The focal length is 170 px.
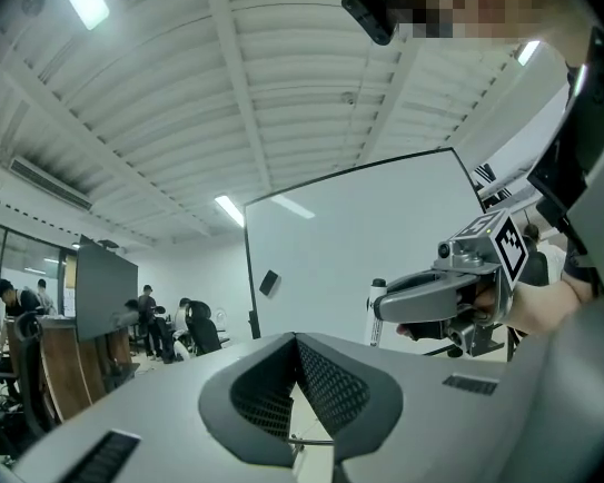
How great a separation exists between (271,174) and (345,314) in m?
2.443

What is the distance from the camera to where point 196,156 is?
1.807 meters

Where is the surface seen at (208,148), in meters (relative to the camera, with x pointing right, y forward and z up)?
(-1.135, 1.761, 1.153)

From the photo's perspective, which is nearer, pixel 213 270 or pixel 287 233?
pixel 287 233

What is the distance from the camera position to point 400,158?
72.7 cm

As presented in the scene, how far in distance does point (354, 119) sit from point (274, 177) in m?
1.468

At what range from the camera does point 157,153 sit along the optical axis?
5.000 feet

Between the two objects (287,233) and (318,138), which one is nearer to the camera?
(287,233)

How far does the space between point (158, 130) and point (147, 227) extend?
9.467ft

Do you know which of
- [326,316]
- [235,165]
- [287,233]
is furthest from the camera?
[235,165]

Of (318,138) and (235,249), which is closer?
(318,138)

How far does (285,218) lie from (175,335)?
8.810ft

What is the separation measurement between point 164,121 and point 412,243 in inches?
90.94

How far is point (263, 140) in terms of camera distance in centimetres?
188.4

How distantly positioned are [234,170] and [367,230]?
225.9 cm

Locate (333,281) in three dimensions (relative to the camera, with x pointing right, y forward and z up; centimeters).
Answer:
(13.3, 69.5, -16.7)

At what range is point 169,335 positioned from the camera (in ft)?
6.564

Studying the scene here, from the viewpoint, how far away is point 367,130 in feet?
6.493

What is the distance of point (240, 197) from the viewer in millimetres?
2980

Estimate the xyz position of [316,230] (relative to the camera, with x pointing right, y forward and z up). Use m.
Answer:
(0.066, 0.761, 0.048)

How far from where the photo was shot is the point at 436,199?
0.648 m

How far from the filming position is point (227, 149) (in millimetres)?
1868

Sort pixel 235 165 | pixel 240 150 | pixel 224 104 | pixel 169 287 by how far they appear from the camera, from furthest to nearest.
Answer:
pixel 169 287 > pixel 235 165 > pixel 240 150 > pixel 224 104
